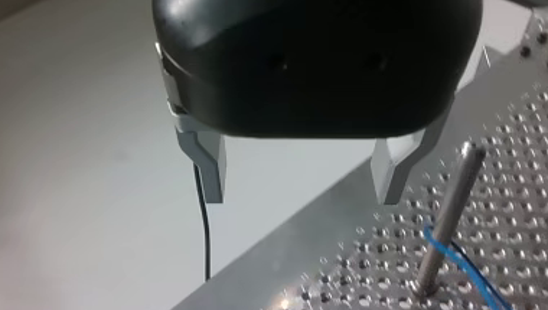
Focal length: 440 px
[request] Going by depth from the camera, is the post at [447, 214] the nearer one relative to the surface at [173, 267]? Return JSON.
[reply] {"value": true}
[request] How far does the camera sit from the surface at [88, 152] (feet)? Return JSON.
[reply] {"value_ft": 4.6}
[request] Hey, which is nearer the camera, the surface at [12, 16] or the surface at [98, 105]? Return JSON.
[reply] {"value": "surface at [98, 105]"}
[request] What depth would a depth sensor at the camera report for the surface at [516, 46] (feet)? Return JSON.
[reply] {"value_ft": 1.6}
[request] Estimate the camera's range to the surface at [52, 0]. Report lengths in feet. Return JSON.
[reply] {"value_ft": 6.7}
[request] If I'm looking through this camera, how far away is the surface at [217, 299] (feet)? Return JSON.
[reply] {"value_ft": 1.1}
